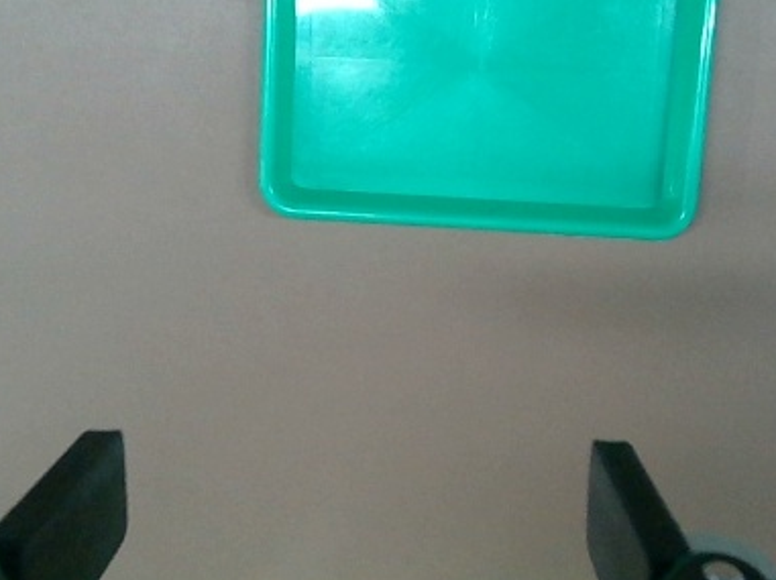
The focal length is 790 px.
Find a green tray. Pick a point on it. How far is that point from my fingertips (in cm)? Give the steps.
Where the fingertips would meet: at (358, 486), depth ≈ 16.4 cm
Green tray: at (489, 55), depth ≈ 61.7 cm
Forward = object depth - fingertip depth = 61.7 - 16.4 = 45.3 cm
Right of the fingertips ≈ 7.4 cm
Down from the fingertips ≈ -16.5 cm
Straight-line distance = √(forward² + right² + down²) = √(45.3² + 7.4² + (-16.5)²) = 48.8 cm
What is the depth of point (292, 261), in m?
0.650
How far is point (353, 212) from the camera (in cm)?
61.9
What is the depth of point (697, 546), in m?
0.672
